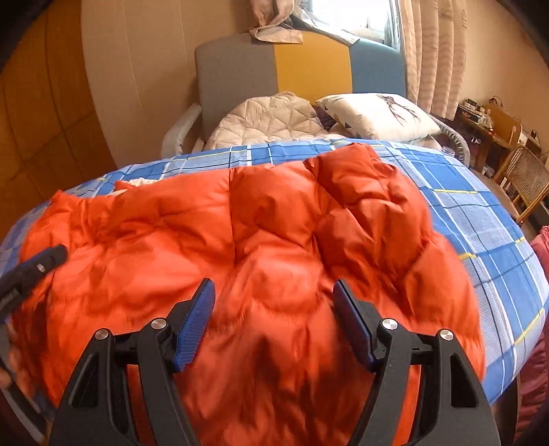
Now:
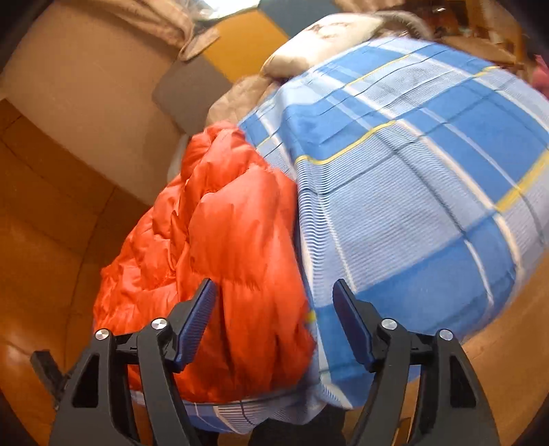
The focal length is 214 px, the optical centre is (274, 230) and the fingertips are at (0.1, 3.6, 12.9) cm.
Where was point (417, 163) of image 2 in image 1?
[491, 301]
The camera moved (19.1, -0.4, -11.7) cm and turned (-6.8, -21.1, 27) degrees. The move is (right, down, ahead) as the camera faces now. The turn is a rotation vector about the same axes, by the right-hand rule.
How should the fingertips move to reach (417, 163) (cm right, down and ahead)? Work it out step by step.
Match in image 1: (491, 301)
Lens distortion: too large to triangulate
Estimated depth ≈ 15.5 cm
Right of the camera ≈ 13.1 cm
Down from the camera ≈ -6.1 cm
Offset = (right, down, depth) − fingertips = (13.1, -6.1, 15.5) − (0.1, 3.6, 12.9) = (13.0, -9.7, 2.6) cm
Would closing now pinch that exact spot? no
